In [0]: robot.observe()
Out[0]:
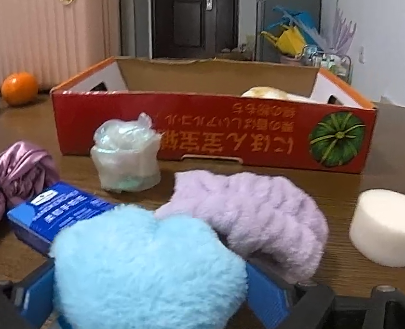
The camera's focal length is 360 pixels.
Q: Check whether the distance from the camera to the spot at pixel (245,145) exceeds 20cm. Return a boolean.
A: True
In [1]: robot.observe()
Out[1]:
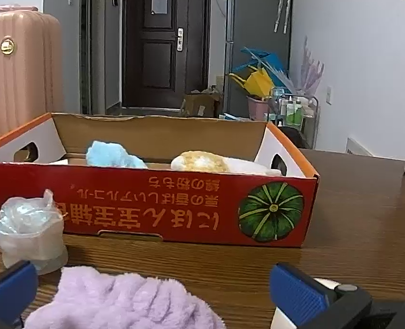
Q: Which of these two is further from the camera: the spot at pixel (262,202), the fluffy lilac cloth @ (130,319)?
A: spot at pixel (262,202)
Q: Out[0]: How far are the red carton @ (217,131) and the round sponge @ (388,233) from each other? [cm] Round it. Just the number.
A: 18
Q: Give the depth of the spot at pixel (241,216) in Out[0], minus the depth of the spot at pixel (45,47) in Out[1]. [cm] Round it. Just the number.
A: -36
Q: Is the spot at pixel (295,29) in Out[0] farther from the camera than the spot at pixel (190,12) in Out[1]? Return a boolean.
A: False
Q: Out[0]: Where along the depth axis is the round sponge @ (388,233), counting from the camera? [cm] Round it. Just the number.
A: 22
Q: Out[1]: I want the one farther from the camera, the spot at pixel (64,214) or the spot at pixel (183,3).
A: spot at pixel (183,3)
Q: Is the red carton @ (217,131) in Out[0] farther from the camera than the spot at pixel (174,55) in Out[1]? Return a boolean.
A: False
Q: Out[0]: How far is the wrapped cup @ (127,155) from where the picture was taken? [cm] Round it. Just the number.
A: 27
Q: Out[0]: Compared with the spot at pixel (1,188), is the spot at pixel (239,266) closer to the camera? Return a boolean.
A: True
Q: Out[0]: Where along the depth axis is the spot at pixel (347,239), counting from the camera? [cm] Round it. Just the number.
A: 25
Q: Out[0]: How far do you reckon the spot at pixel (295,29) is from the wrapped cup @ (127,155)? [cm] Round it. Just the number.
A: 260
